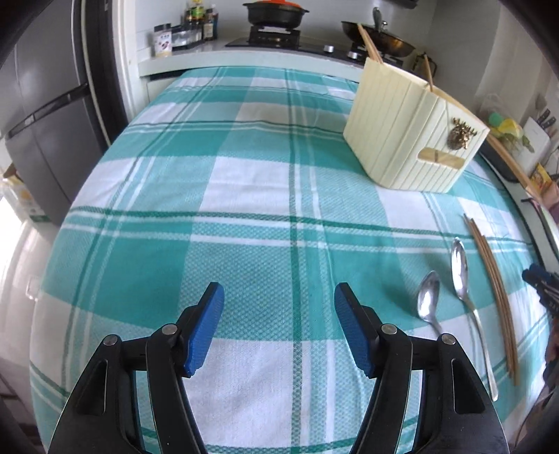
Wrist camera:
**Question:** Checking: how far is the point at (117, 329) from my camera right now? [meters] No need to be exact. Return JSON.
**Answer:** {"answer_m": 0.11}

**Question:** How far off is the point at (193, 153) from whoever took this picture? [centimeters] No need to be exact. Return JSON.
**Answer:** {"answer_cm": 22}

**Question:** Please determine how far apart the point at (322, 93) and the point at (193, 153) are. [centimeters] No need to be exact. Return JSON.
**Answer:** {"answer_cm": 33}

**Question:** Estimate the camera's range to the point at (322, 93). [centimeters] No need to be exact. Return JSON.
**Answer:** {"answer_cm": 39}

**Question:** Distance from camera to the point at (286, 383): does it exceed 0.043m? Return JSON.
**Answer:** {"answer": true}

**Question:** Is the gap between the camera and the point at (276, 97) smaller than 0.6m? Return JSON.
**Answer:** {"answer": true}

